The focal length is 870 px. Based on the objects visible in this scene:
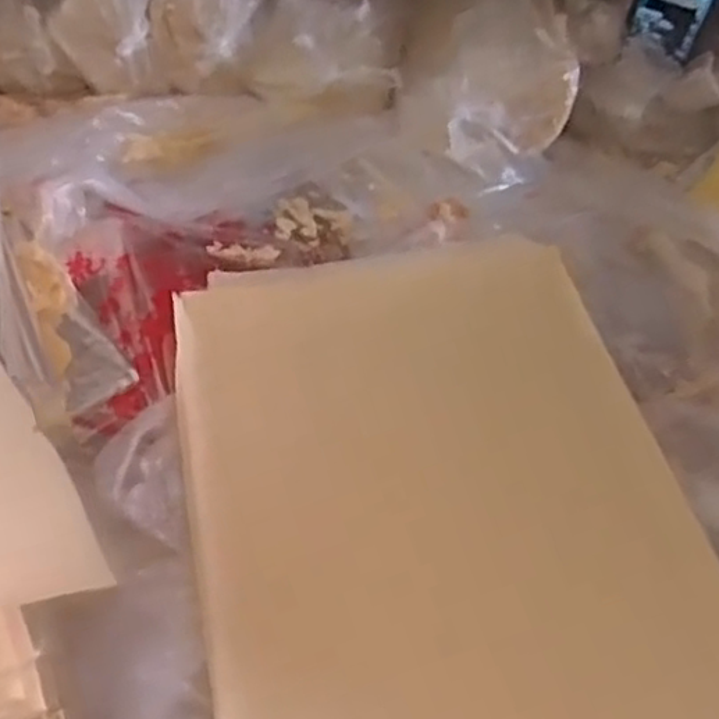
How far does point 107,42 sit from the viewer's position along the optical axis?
88.5 cm

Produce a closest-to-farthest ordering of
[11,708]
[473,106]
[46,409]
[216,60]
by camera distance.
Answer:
[11,708]
[46,409]
[473,106]
[216,60]

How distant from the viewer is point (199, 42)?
0.905m

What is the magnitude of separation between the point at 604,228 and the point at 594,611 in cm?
37.0

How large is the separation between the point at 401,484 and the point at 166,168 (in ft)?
1.396

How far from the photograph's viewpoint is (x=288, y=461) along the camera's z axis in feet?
2.232

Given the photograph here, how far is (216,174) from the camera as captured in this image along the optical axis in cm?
85.1

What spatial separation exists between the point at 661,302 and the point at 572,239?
95 mm

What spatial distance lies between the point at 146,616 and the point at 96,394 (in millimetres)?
237

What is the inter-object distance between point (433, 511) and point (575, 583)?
4.59 inches

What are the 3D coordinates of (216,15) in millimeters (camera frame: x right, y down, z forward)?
(-145, -342, 878)

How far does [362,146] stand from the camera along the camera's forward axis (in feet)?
2.915

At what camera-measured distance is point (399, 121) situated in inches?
35.11

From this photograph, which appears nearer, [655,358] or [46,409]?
[46,409]

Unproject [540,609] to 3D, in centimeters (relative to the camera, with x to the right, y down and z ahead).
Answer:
(12.7, 17.7, 61.3)

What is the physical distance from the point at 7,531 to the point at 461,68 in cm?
63.1

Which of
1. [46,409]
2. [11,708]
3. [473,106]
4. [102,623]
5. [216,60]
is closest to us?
[11,708]

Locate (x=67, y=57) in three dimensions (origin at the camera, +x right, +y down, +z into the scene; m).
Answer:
(-0.305, -0.313, 0.904)

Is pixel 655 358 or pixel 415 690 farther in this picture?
pixel 655 358

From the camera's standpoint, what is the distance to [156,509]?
0.567 metres

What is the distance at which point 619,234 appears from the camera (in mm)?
815

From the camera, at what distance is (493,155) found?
0.844 metres

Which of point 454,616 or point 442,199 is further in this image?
point 442,199
